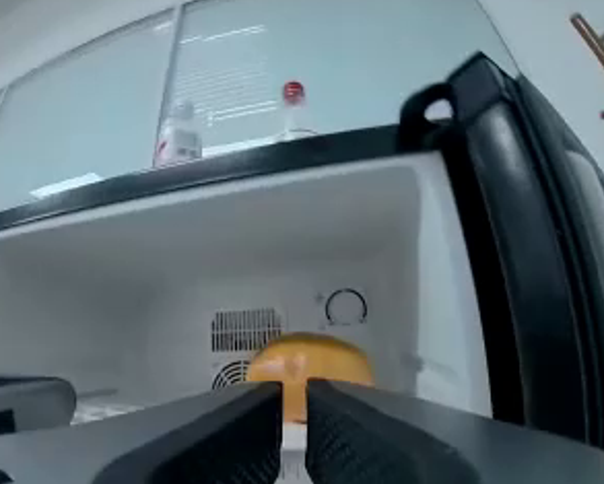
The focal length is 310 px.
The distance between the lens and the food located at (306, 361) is 19.5 centimeters.
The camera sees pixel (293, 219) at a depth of 20.3 centimeters.
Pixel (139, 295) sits 38.8 centimeters from the camera.
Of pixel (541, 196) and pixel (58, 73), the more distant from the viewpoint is pixel (58, 73).
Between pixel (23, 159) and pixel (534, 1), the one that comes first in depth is pixel (534, 1).
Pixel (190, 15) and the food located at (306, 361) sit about 129.8 centimeters from each other.
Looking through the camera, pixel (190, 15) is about 98.2 centimeters away.
